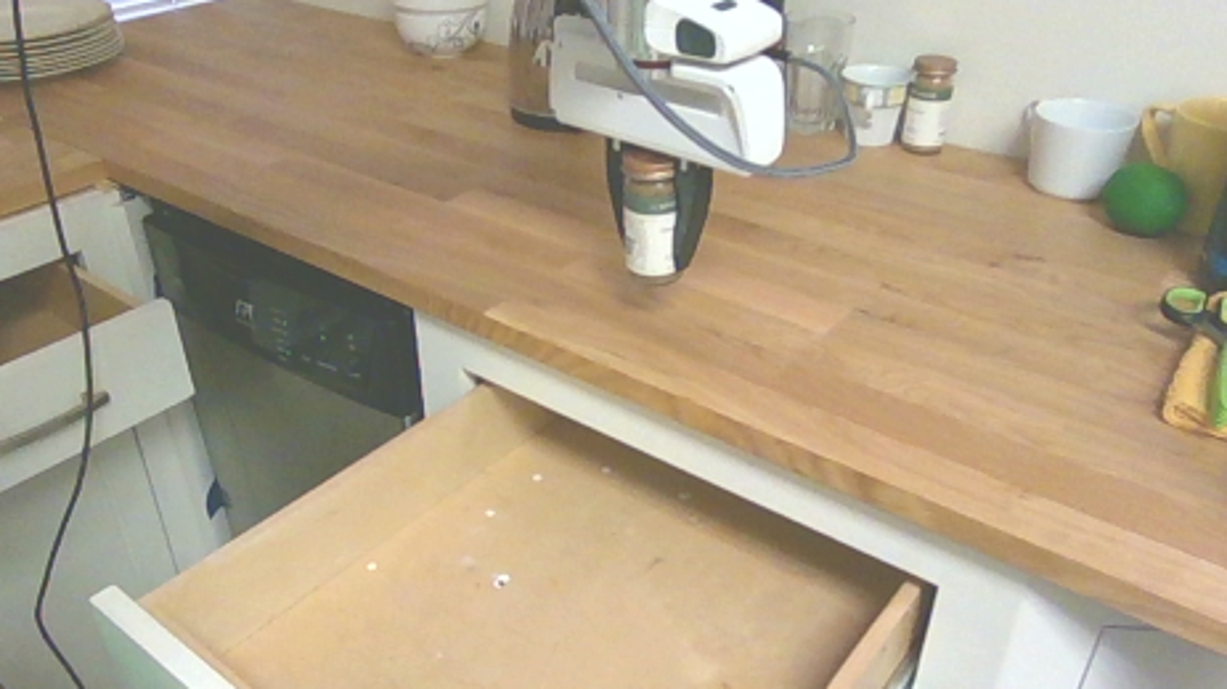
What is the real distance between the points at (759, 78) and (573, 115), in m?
0.172
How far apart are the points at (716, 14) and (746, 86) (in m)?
0.051
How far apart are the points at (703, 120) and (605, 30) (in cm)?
9.1
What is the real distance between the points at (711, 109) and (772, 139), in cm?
4.6
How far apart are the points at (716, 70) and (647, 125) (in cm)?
8.7
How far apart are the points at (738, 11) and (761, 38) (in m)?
0.025
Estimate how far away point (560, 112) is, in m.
0.811
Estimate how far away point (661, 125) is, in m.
0.742
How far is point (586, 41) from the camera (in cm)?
76.0
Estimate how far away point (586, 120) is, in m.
0.794
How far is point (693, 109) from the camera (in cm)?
71.6
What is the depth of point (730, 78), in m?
0.673
